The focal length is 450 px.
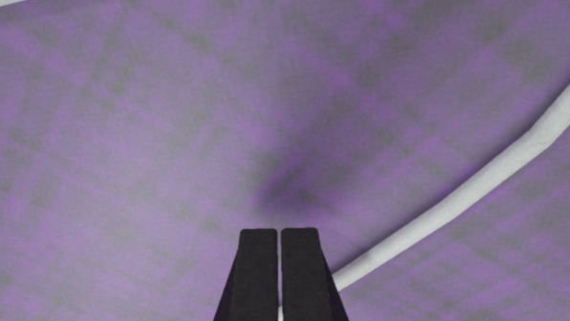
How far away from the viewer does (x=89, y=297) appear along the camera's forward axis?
130 mm

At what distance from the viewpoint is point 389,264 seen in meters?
0.109

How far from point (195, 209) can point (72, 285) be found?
5.3 centimetres

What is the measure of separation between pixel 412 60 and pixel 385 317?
0.079 metres

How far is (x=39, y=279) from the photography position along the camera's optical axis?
12.6cm

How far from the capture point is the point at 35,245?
0.115 metres

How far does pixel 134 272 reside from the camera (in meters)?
0.120

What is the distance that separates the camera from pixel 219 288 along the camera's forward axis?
4.80 inches

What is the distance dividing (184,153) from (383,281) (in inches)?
2.35

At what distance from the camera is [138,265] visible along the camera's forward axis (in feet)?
0.386

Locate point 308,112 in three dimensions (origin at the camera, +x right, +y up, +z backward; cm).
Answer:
(0.4, 0.9, -8.2)

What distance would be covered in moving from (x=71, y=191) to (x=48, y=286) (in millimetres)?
44

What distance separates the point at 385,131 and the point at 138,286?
0.082 meters

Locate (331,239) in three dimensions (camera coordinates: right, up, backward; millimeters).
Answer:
(11, -18, -105)

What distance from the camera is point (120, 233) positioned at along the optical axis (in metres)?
0.109

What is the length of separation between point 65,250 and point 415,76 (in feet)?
0.312

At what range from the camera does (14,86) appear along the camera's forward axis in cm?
8.3

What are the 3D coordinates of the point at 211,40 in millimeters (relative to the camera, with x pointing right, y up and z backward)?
(-12, 20, -74)
